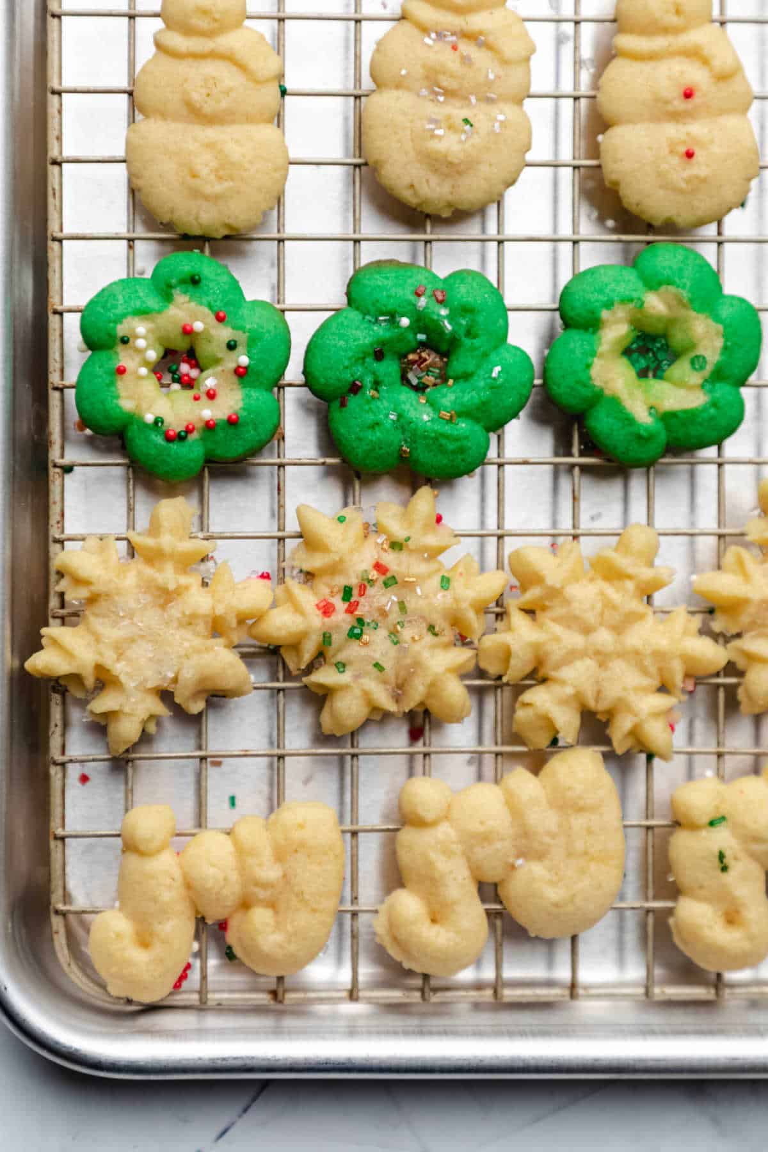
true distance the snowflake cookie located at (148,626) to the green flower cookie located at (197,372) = 0.05 metres.
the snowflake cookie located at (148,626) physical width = 0.04 metres.
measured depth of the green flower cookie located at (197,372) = 0.29 metres.
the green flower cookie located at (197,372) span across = 0.04 metres.
